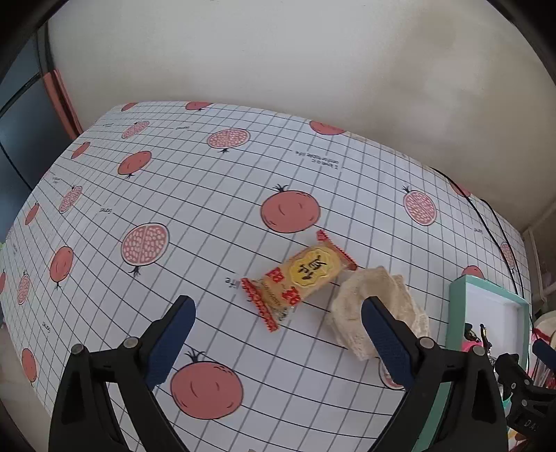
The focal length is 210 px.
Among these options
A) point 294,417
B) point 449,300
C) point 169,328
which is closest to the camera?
point 169,328

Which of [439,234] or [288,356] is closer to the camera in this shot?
[288,356]

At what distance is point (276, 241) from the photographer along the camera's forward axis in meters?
0.241

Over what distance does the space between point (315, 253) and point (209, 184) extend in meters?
0.174

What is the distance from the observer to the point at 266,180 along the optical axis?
0.289 m

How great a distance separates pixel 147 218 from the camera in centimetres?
24.2

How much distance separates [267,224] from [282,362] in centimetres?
15.3

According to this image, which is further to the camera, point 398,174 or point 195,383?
point 398,174

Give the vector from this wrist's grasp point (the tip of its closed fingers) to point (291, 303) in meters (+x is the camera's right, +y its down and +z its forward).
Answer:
(0.013, 0.026, 0.052)

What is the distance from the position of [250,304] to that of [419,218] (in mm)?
266

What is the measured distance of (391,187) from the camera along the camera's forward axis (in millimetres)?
298

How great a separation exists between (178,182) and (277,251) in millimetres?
175

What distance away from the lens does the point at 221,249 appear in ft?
0.762

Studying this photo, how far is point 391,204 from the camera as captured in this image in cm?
27.9

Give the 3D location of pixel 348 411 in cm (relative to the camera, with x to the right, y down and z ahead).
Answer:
(7.0, 17.0, 14.5)

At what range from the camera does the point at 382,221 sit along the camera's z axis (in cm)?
26.2

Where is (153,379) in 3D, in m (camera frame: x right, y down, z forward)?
(-0.043, 0.050, 0.053)

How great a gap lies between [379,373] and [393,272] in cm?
11.8

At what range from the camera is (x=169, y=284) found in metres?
0.205

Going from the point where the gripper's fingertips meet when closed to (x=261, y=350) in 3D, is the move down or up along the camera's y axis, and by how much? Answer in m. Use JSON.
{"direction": "down", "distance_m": 0.073}

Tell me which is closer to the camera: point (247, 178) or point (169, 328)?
point (169, 328)

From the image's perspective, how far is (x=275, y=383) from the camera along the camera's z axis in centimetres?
16.2

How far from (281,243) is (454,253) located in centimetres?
26.4

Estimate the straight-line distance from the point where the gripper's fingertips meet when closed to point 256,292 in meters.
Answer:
0.075

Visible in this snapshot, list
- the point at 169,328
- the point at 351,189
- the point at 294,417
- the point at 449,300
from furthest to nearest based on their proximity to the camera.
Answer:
the point at 351,189
the point at 449,300
the point at 294,417
the point at 169,328

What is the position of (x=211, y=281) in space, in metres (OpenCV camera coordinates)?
(-0.068, 0.047, 0.213)

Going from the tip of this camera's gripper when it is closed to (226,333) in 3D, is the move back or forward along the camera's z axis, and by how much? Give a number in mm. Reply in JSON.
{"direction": "forward", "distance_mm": 55}
